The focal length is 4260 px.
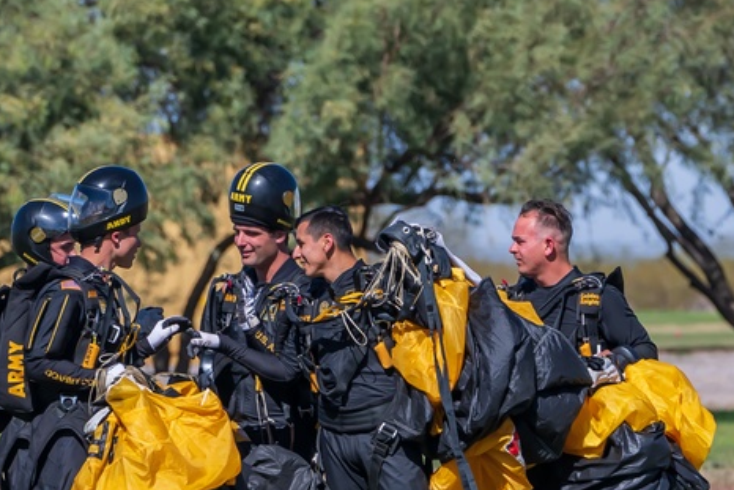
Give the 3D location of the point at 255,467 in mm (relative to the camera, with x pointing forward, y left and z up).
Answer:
(16678, 435, -869)

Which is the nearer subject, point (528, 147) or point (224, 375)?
point (224, 375)

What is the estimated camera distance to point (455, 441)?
52.6 ft

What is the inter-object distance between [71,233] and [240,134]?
49.2 metres

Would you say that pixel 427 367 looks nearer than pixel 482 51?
Yes

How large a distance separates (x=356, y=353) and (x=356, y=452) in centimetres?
39

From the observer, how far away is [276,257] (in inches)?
675

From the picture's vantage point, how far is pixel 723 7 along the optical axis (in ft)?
210

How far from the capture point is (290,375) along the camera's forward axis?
16442 mm

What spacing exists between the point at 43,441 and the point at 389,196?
50778 millimetres

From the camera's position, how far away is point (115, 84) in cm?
6219

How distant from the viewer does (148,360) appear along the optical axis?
16.4 metres

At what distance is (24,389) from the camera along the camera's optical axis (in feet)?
54.3

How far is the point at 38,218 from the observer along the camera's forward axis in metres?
18.2

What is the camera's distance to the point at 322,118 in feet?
206

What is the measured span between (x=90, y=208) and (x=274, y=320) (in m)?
0.90

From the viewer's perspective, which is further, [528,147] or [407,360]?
[528,147]

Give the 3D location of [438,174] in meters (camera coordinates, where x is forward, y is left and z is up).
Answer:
(67.32, -1.13, 1.12)

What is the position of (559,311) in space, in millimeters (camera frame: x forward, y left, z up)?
(17531, -793, -272)

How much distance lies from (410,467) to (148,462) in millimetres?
1182

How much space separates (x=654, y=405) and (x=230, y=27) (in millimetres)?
48926
